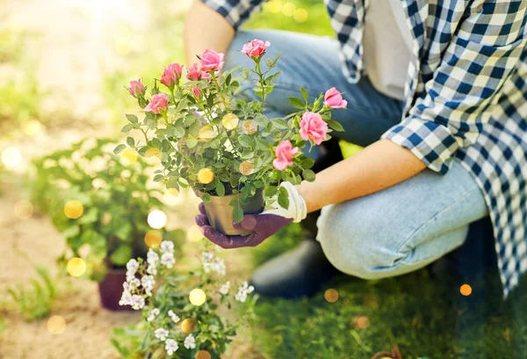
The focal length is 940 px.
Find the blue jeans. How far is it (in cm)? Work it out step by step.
Location: (389, 210)
Edge pixels: (273, 31), (433, 260)
Span in the image = √((433 − 273)² + (260 − 31)²) = 279 px
True span ≈ 52.3 cm
Distance from the camera = focal length × true span / span in the image = 940 × 52.3 / 279 = 176.2 cm
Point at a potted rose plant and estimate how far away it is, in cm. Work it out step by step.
Location: (229, 135)
Edge pixels: (127, 115), (342, 129)
Span in the image = √((342 − 127)² + (129 − 115)²) = 215 px
True span ≈ 33.2 cm
Distance from the camera = focal length × true span / span in the image = 940 × 33.2 / 215 = 145.2 cm
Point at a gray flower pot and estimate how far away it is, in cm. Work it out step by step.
Location: (226, 211)
Edge pixels: (207, 216), (263, 203)
Span in the image = √((263 − 207)² + (216 − 203)²) = 57 px
True span ≈ 9.4 cm
Distance from the camera = focal length × true span / span in the image = 940 × 9.4 / 57 = 155.0 cm
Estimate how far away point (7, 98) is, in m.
2.644
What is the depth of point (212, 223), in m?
1.589
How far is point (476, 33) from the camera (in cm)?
158.2
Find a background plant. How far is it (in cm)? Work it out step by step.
Location: (97, 202)
Edge pixels: (57, 151), (138, 253)
Span in the image = √((138 − 57)² + (253 − 151)²) = 130 px
True span ≈ 27.1 cm
Distance from the camera = focal length × true span / span in the image = 940 × 27.1 / 130 = 196.0 cm
